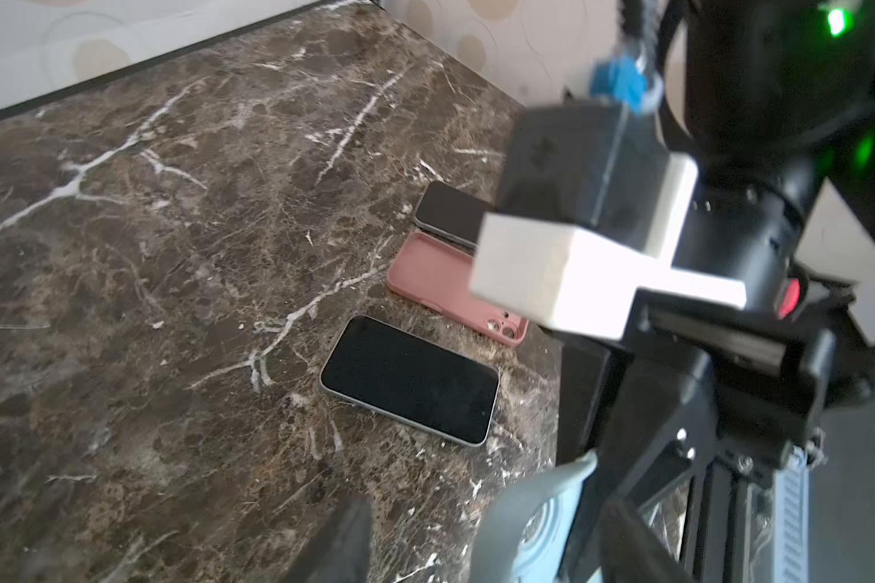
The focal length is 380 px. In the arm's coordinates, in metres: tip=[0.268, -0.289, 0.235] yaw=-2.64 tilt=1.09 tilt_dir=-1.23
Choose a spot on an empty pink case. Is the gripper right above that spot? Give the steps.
Empty pink case: at (458, 292)
Going straight down, the gripper lands at: (484, 512)
Gap right in the image ≈ 0.037 m (as if seen from straight overhead; perspective puts the point's pixel left of the landing spot)
Gap up in the image ≈ 0.211 m
Image right, in the arm's axes = (cos(yaw), sin(yaw)) = (cos(-2.64), sin(-2.64)) = (-0.877, -0.481)
Image up, in the arm's axes = (-sin(yaw), cos(yaw)) = (0.481, -0.877)
Move = gap right × image right + gap up × image up = 0.037 × (-0.877, -0.481) + 0.211 × (0.481, -0.877) = (0.069, -0.203) m
Target = tip + move = (0.268, -0.289) + (0.069, -0.203) = (0.337, -0.492) m
Length of the move = √(0.069² + (-0.203)²) = 0.214 m
Lined up (within 0.02 m)? 0.214 ≥ 0.02, so no
